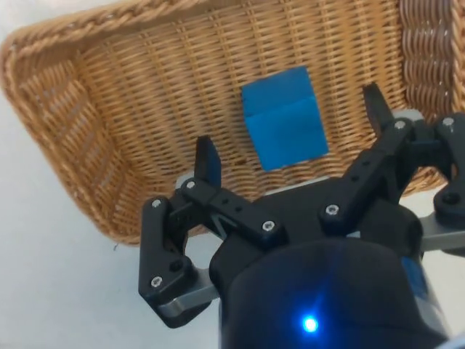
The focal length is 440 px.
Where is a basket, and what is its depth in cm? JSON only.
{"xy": [115, 86], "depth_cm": 33.9}
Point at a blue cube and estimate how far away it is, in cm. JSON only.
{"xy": [281, 113], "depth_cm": 29.8}
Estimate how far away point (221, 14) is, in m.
0.31
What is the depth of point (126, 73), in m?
0.33
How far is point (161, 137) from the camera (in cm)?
36.7
